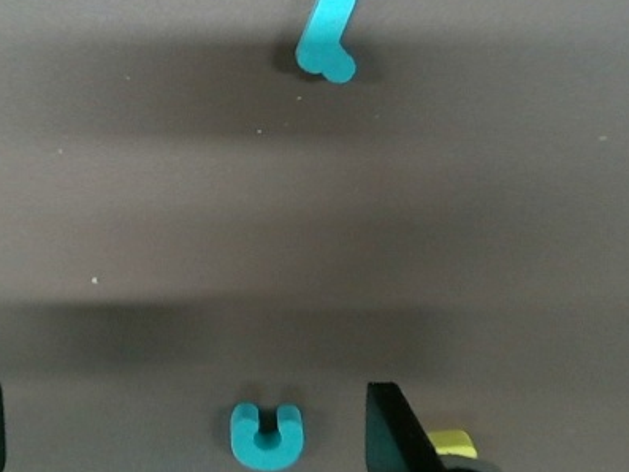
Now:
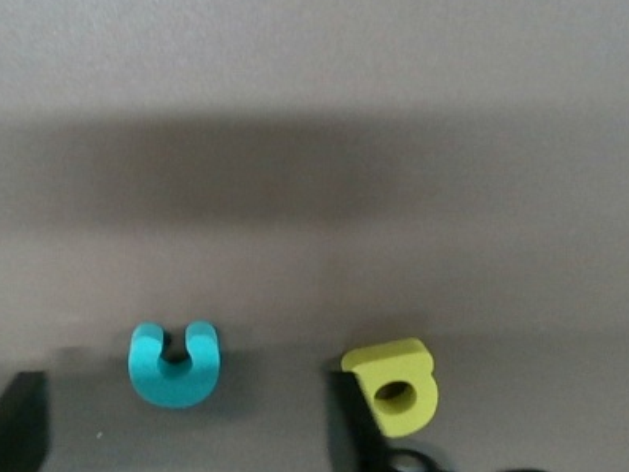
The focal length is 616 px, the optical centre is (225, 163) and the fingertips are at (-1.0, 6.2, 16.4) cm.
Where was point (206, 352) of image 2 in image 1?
[293, 430]
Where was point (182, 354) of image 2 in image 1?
[272, 427]
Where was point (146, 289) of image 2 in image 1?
[244, 375]
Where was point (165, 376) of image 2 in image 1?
[258, 444]
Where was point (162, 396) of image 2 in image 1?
[255, 460]
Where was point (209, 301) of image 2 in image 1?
[297, 391]
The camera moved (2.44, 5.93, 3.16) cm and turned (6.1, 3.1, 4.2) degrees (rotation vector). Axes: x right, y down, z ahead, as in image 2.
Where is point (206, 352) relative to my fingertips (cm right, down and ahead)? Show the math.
In image 1: (293, 430)
Lens distortion: small
Without the rotation = (293, 430) rotated by (-6.1, -3.1, -4.2) degrees = (285, 505)
Disparity in y = 505 − 352 = 153 px
Pixels from centre = 505 − 163 = 342 px
Depth = (focal length × move down − pixels from centre × move ahead) ÷ disparity = (616 × 5.93 − 342 × 3.16) ÷ 153 = (3652.88 − 1080.72) ÷ 153 = 2572.16 ÷ 153 = 16.8 cm
Right of the camera = (x − centre x) × depth ÷ focal length = (206 − 225) × 16.8 ÷ 616 = -0.5 cm
Down from the camera = (y − centre y) × depth ÷ focal length = (352 − 163) × 16.8 ÷ 616 = 5.2 cm
Offset = (right, down, depth) − fingertips = (-0.5, 5.2, 16.8) − (-1.0, 6.2, 16.4) = (0.5, -1.0, 0.4) cm
Would closing now pinch that exact spot? maybe
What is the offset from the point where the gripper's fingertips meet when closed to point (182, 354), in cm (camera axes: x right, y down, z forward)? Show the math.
In image 1: (272, 427)
Lens distortion: small
Without the rotation = (272, 427) rotated by (-6.1, -3.1, -4.2) degrees = (263, 504)
Disparity in y = 504 − 354 = 150 px
Pixels from centre = 504 − 163 = 341 px
Depth = (focal length × move down − pixels from centre × move ahead) ÷ disparity = (616 × 5.93 − 341 × 3.16) ÷ 150 = (3652.88 − 1077.56) ÷ 150 = 2575.32 ÷ 150 = 17.2 cm
Right of the camera = (x − centre x) × depth ÷ focal length = (182 − 225) × 17.2 ÷ 616 = -1.2 cm
Down from the camera = (y − centre y) × depth ÷ focal length = (354 − 163) × 17.2 ÷ 616 = 5.3 cm
Offset = (right, down, depth) − fingertips = (-1.2, 5.3, 17.2) − (-1.0, 6.2, 16.4) = (-0.2, -0.9, 0.8) cm
Would closing now pinch that exact spot? maybe
